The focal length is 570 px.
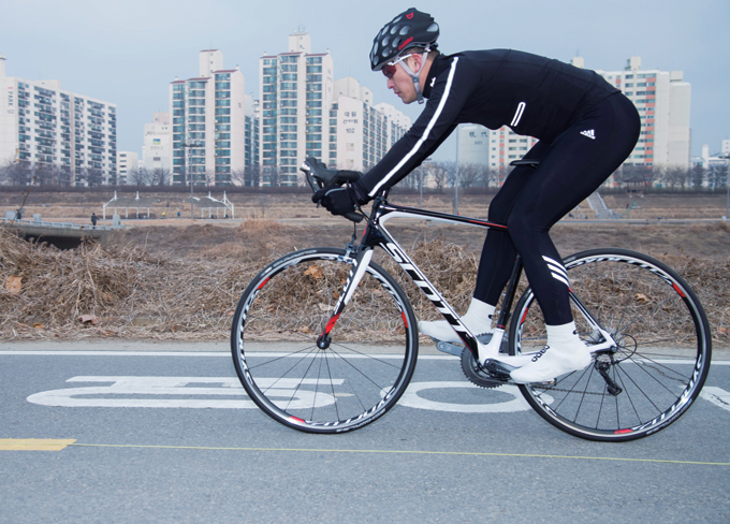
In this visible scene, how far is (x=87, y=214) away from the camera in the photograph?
182 ft

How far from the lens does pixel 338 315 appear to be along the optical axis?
9.24 feet

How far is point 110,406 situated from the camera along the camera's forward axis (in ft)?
10.5

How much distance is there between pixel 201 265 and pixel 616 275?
4.95 m

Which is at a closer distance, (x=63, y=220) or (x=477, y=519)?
(x=477, y=519)

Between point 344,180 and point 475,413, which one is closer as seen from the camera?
point 344,180

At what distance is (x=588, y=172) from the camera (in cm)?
256

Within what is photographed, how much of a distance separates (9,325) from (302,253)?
4154 mm

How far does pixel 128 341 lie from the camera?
5.04 metres

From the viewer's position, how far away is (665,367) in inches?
147

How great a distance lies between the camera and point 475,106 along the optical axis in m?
2.55

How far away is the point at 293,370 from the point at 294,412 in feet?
2.94

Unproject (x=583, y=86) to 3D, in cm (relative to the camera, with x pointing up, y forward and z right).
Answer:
(78, 255, 97)

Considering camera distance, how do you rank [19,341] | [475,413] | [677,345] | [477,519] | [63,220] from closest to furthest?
[477,519], [475,413], [677,345], [19,341], [63,220]

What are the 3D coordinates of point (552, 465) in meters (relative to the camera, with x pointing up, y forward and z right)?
(-0.87, 2.44, 0.80)

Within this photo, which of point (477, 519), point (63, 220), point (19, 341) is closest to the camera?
point (477, 519)

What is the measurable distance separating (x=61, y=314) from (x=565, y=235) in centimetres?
2571

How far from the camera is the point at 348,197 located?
2506 mm

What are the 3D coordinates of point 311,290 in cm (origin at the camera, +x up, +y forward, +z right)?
(-29, 585, -54)

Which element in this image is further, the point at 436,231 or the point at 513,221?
the point at 436,231

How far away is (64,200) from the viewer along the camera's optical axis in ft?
221

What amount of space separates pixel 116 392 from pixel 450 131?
251 cm

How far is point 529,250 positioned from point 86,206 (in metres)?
69.6
